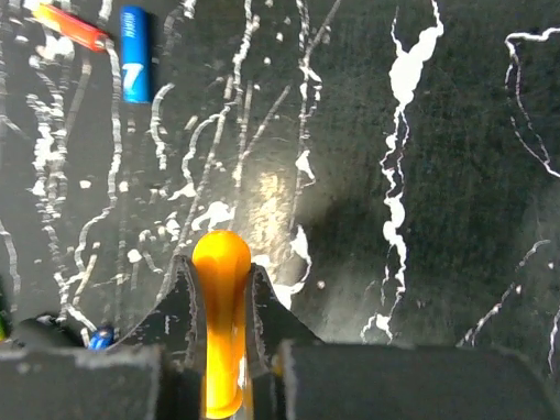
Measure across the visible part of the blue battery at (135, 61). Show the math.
Real size ≈ 4.3 cm
Endpoints: (134, 6), (137, 102)
Apparent size = √((137 − 134)² + (102 − 6)²) = 96 px
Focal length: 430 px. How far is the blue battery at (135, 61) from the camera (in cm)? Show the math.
Depth = focal length × real size ÷ apparent size = 430 × 4.3 ÷ 96 = 19.3 cm
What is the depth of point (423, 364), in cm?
3.8
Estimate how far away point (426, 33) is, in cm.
15.2
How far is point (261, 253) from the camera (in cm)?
19.2
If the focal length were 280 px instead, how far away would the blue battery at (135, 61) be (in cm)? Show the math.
Depth = focal length × real size ÷ apparent size = 280 × 4.3 ÷ 96 = 12.5 cm
